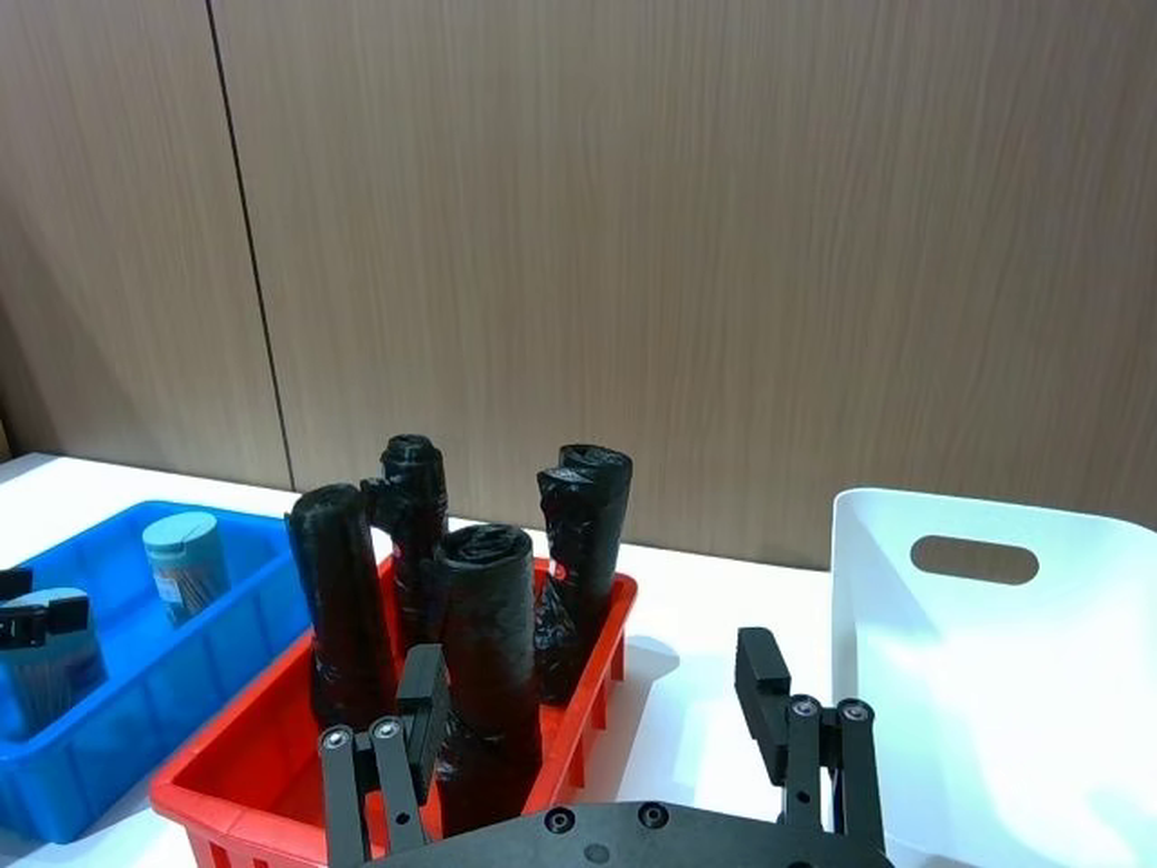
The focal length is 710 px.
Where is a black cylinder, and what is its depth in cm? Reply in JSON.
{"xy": [351, 688], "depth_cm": 39.5}
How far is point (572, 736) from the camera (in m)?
0.35
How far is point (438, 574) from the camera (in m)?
0.33
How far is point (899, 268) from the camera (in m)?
0.51
